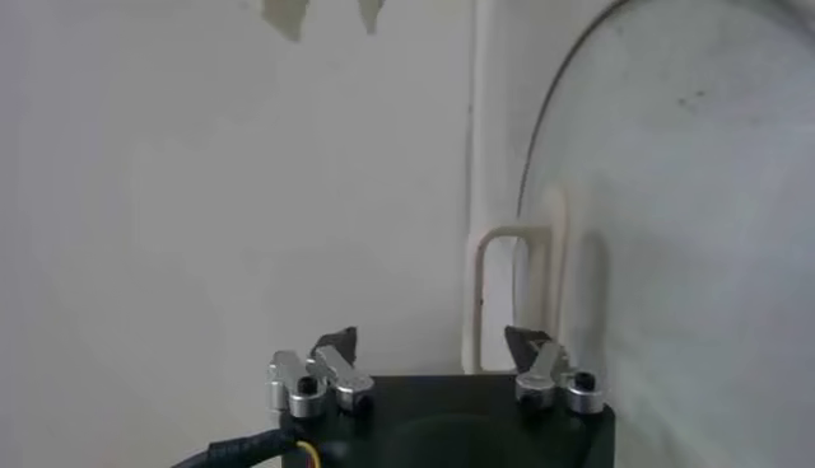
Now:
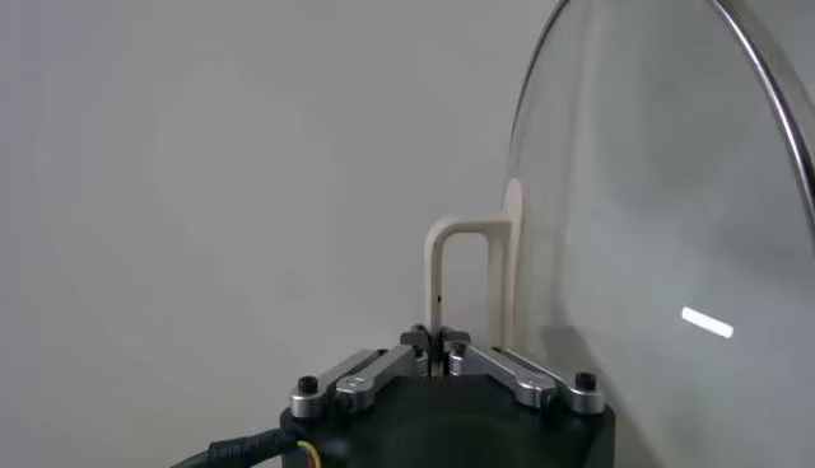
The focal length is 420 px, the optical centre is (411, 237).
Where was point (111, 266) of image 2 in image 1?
[1, 318]
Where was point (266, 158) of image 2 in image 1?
[172, 201]
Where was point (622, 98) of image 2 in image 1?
[494, 145]
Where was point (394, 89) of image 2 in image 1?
[297, 132]
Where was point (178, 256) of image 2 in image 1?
[80, 303]
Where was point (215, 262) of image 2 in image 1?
[121, 308]
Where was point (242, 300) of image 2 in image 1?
[152, 346]
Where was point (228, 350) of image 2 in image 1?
[139, 399]
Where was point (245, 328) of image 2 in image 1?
[156, 375]
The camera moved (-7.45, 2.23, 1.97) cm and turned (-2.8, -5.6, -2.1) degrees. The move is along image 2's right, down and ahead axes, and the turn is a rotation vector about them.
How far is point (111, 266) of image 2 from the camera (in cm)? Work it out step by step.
Match in image 1: (1, 318)
Lens distortion: small
Corrected for the turn = (1, 318) rotated by (2.8, 5.6, 2.1) degrees = (75, 278)
Disparity in x = 75 - 111 = -36 px
Pixels from centre = 75 - 411 = -336 px
Depth = (focal length * move right - pixels from centre * move ahead) / disparity = (420 * (-7.45) - (-336) * 1.97) / (-36) = (-3129 - (-661.92)) / (-36) = -2467.08 / (-36) = 68.5 cm
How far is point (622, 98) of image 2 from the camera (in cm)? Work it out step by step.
Match in image 1: (494, 145)
Lens distortion: small
Corrected for the turn = (494, 145) rotated by (2.8, 5.6, 2.1) degrees = (543, 125)
Disparity in x = 543 - 622 = -79 px
Pixels from centre = 543 - 411 = 132 px
Depth = (focal length * move right - pixels from centre * move ahead) / disparity = (420 * (-7.45) - 132 * 1.97) / (-79) = (-3129 - 260.04) / (-79) = -3389.04 / (-79) = 42.9 cm
